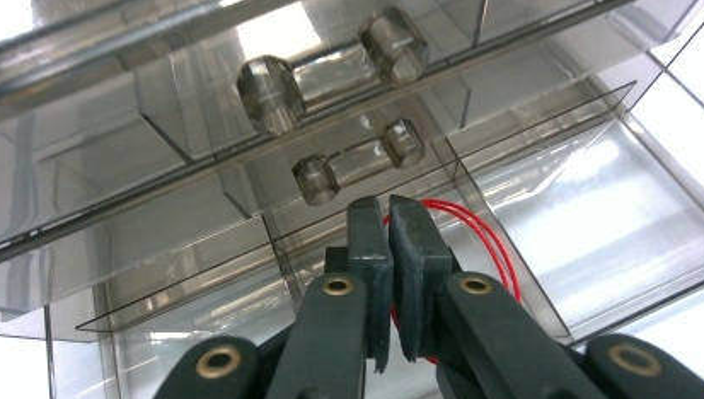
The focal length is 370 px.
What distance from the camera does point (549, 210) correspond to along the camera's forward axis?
5.56 inches

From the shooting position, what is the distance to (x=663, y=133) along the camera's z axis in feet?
0.467

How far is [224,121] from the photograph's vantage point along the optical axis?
3.01 inches

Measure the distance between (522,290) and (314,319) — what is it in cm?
9.7

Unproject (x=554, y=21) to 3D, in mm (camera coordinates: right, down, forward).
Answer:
(49, -43, 89)

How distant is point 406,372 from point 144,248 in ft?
0.299

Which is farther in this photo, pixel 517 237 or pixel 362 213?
pixel 517 237

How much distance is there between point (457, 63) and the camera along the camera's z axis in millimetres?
88

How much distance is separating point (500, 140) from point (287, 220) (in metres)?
0.095

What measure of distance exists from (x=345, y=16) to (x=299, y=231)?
0.318 ft

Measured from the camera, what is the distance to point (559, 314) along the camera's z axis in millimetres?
125

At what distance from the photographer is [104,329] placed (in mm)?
136

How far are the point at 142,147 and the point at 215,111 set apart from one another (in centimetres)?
1.7

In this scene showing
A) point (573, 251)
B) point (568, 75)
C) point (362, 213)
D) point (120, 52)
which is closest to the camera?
point (120, 52)

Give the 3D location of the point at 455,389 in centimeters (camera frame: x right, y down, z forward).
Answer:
(1.9, 3.5, 6.8)

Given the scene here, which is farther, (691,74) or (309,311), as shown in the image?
(691,74)

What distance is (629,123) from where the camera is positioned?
0.150 m

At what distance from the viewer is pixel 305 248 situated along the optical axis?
0.480 feet

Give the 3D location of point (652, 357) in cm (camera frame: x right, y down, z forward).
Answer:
(4.3, 2.3, 5.3)

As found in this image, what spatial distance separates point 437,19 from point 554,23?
36 millimetres

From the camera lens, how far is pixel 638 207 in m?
0.137

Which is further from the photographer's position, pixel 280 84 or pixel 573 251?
pixel 573 251

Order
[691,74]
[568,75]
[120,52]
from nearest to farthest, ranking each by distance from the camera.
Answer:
[120,52]
[568,75]
[691,74]
